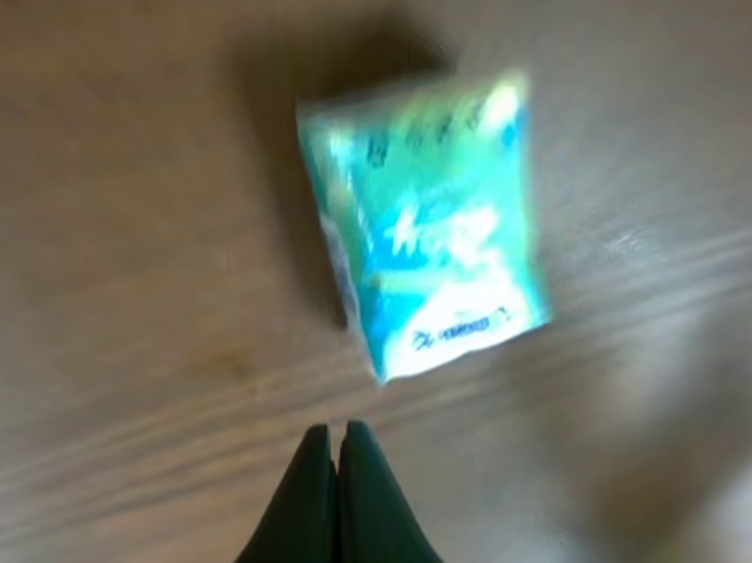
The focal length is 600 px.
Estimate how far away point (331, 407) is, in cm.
20.3
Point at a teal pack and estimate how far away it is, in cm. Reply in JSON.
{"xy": [412, 150], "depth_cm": 14.4}
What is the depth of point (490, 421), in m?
0.226
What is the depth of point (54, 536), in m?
0.194
